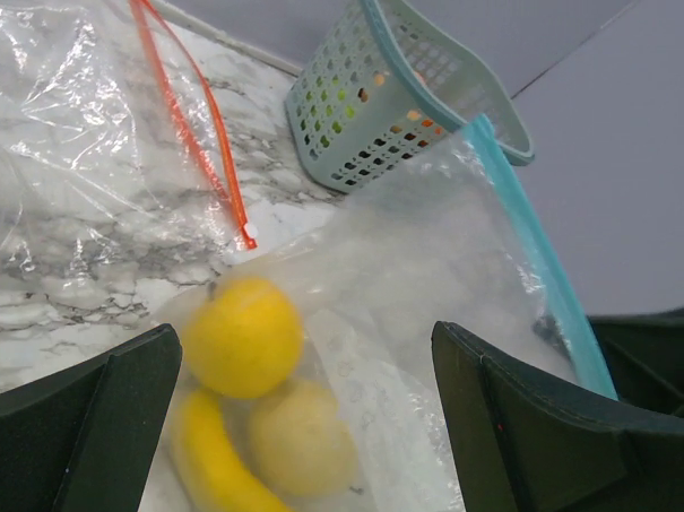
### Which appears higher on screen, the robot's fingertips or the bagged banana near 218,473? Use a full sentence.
The robot's fingertips are higher in the frame.

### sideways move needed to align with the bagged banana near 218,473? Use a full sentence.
The lateral offset of the bagged banana near 218,473 from the gripper fingertips is 5.6cm to the left.

